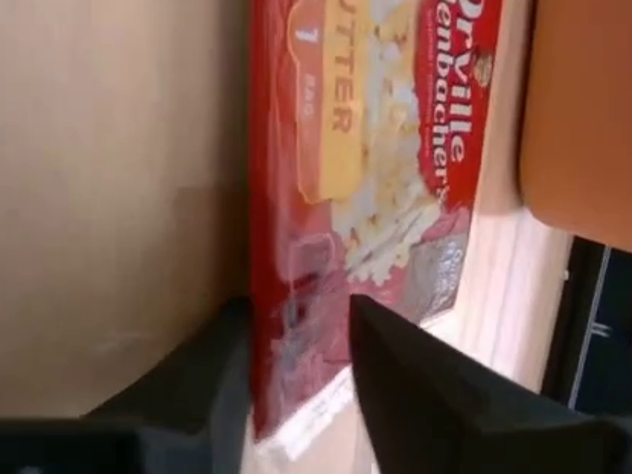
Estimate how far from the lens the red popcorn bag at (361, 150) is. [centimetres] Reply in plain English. Relative to the camera, the red popcorn bag at (361, 150) sits at a depth of 10.9 cm.
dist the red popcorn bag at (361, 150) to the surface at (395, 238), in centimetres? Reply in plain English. Measured in 3D, the distance from the red popcorn bag at (361, 150) to the surface at (395, 238) is 2.9 cm.
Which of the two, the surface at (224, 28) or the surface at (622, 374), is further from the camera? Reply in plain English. Looking at the surface at (224, 28) and the surface at (622, 374), the one further back is the surface at (622, 374).
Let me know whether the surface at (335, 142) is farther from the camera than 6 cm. Yep.
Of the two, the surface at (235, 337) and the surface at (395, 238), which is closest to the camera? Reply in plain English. Between the surface at (235, 337) and the surface at (395, 238), the one closer to the camera is the surface at (235, 337).
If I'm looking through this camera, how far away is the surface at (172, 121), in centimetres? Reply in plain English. The estimated depth of the surface at (172, 121) from the camera is 8.2 cm.
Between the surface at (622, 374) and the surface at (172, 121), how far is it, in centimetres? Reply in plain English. Straight-line distance, the surface at (172, 121) to the surface at (622, 374): 534.0 cm.
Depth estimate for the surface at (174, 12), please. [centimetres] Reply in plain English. The surface at (174, 12) is at a depth of 7.8 cm.
